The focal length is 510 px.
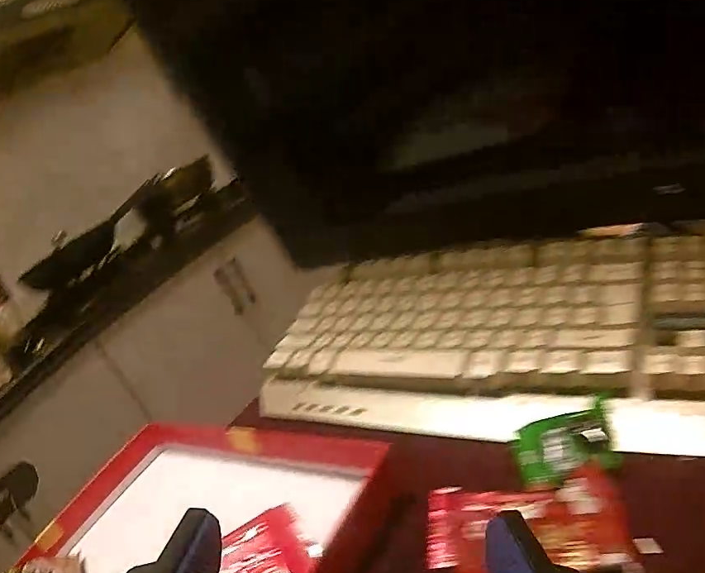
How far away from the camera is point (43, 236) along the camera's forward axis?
136.0 cm

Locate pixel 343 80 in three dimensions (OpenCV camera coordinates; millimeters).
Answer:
(-6, -154, 357)

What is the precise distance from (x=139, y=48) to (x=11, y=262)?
931 mm

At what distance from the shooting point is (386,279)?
0.411 metres

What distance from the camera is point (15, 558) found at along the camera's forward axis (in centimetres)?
74.0

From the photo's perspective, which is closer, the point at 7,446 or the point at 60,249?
the point at 7,446

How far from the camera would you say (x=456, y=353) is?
1.011ft

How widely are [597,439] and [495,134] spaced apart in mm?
209

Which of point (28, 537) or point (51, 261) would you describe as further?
point (51, 261)

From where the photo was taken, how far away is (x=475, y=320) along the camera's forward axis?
32.2cm

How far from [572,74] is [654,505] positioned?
0.808 ft

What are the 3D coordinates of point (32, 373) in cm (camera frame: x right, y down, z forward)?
(-62.9, 14.2, 85.4)

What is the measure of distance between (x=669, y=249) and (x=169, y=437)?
393mm

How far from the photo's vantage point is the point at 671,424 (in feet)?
0.690

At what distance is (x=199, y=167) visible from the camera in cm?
143.9

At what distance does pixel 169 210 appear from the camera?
1.459 meters

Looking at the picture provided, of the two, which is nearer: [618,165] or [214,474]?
[618,165]

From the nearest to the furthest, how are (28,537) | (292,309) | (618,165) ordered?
(618,165)
(28,537)
(292,309)

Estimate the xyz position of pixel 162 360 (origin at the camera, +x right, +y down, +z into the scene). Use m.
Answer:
(-0.426, 0.155, 1.081)

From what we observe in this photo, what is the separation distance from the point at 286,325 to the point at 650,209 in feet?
3.714

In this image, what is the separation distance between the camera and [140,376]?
1.038 meters

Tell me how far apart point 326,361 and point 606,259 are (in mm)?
209

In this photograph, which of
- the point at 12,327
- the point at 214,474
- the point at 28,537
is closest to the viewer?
the point at 214,474
